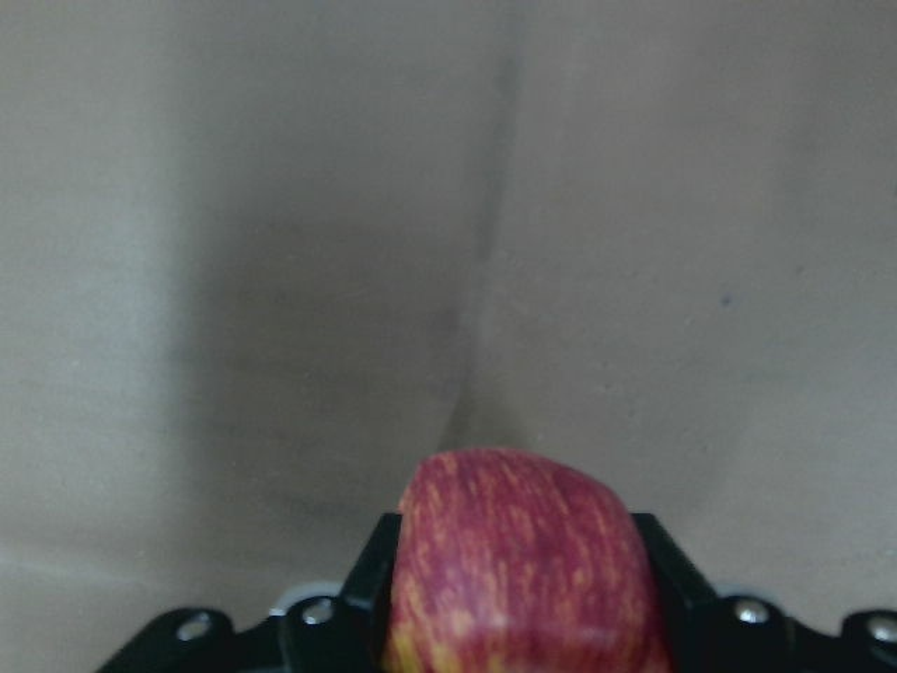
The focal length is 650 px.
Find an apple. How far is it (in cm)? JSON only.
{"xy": [522, 575], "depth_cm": 10.6}
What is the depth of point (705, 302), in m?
0.156
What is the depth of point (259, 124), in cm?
15.1
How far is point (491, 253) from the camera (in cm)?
15.5
